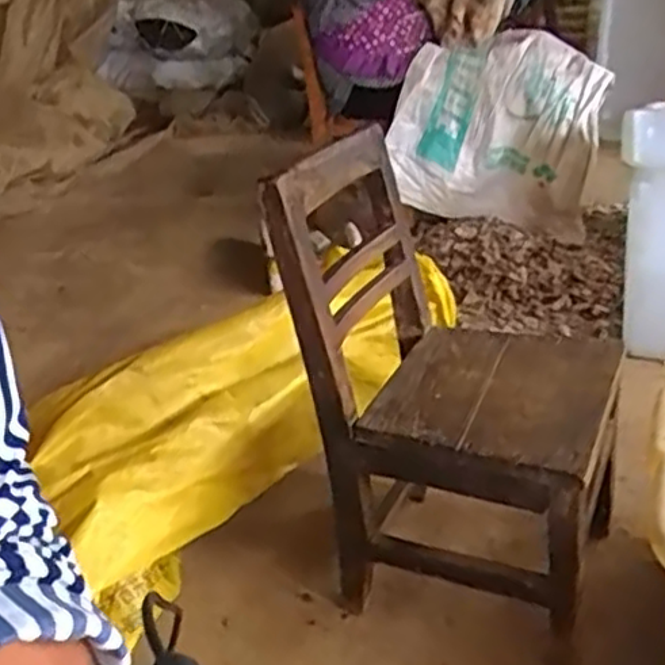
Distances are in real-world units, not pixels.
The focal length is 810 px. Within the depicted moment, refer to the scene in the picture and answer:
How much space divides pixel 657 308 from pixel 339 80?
2.734 feet

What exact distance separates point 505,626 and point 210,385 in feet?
1.561

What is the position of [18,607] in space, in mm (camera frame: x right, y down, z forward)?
(-104, 91, 267)

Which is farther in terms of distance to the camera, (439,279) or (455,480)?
(439,279)

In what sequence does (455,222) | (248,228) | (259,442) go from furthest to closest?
1. (248,228)
2. (455,222)
3. (259,442)

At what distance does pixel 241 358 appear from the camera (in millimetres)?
1097

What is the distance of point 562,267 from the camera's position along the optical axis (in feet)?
5.440

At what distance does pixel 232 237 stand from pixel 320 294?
1229 mm

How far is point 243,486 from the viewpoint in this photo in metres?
0.987

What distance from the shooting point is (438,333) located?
0.997m

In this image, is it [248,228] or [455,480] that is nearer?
[455,480]

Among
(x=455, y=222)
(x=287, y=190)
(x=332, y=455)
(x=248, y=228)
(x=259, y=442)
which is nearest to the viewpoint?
(x=287, y=190)

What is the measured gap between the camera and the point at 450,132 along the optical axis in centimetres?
173.8

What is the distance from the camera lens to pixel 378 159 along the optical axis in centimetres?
92.7

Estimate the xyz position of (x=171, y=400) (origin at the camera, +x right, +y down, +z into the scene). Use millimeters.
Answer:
(-209, 88, 1054)

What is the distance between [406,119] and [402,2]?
0.844 feet

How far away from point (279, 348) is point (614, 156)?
129.9 centimetres

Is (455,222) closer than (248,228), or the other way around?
(455,222)

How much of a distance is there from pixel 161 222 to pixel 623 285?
4.070 feet

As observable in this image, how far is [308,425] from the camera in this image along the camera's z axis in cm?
107.5

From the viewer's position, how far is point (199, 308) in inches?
66.32

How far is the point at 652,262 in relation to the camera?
1437 millimetres

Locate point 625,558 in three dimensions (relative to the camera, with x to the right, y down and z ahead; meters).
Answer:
(0.371, 0.287, 1.016)
